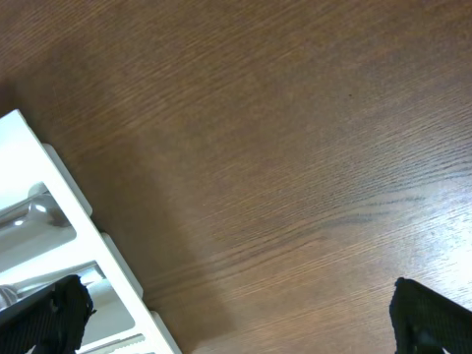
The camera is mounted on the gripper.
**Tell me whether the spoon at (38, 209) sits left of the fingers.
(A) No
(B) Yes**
(B)

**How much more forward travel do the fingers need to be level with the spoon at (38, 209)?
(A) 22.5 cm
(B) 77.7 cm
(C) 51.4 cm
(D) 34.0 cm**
(A)

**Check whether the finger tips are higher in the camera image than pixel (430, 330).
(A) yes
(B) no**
(A)

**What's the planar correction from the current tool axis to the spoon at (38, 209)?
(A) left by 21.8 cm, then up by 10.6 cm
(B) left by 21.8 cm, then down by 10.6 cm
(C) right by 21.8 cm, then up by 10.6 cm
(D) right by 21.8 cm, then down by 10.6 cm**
(B)

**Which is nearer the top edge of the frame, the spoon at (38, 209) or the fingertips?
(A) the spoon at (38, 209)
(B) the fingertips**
(A)

